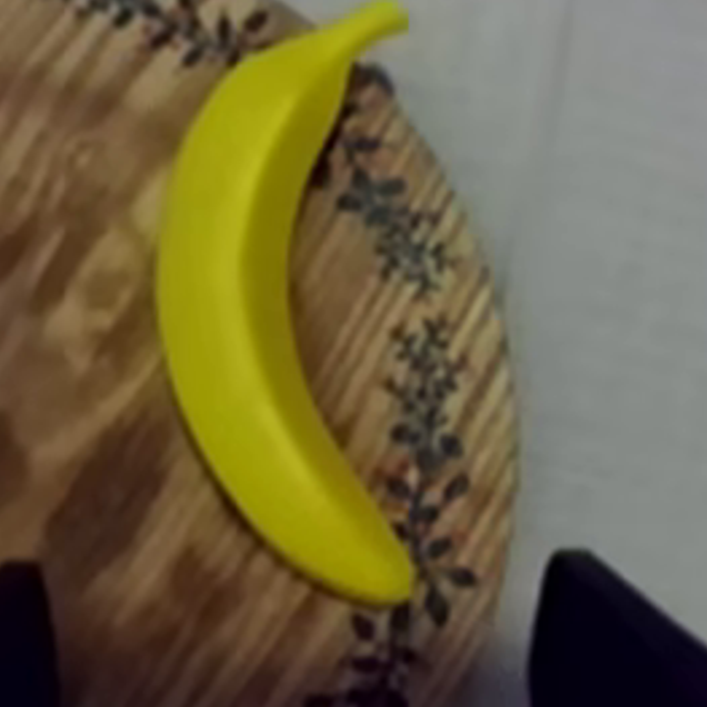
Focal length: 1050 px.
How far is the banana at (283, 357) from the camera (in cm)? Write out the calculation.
Physical size ≈ 13.9 cm
Endpoints: (279, 43), (286, 561)
Size in the image = √((286 − 279)² + (561 − 43)²) = 518 px
Distance = focal length × physical size ÷ size in the image = 1050 × 13.9 ÷ 518 = 28.2 cm
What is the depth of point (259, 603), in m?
0.29
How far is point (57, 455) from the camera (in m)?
0.30
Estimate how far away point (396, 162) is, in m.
0.29
